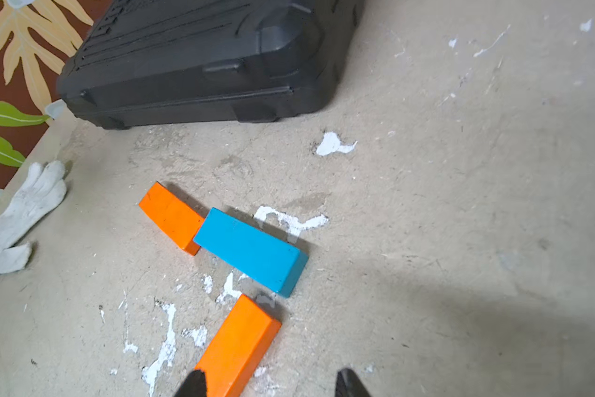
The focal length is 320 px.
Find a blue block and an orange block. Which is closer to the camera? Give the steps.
Blue block: pixel (256, 253), depth: about 21.4 cm
Orange block: pixel (178, 220), depth: about 26.8 cm
Depths: 21.4 < 26.8
Closer: blue block
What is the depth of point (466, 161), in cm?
19.1
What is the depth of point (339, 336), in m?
0.180
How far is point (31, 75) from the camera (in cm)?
58.9
